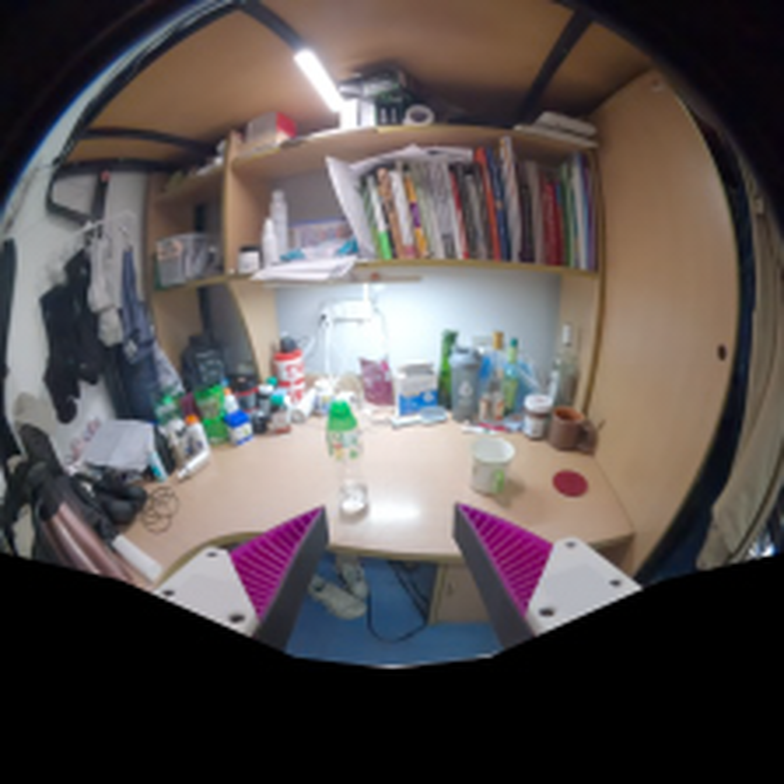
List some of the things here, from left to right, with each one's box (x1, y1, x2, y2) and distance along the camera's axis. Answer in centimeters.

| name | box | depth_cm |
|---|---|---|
| clear plastic bin | [158, 234, 220, 287] | 69.9 |
| clear plastic bottle | [270, 189, 287, 256] | 73.6 |
| clear plastic bottle | [326, 399, 368, 514] | 51.6 |
| blue and white box | [396, 364, 438, 416] | 91.9 |
| book | [410, 161, 444, 259] | 61.2 |
| book | [472, 147, 500, 259] | 57.8 |
| book | [500, 136, 522, 262] | 55.8 |
| brown mug | [550, 406, 595, 455] | 69.3 |
| red round coaster | [553, 472, 588, 497] | 60.2 |

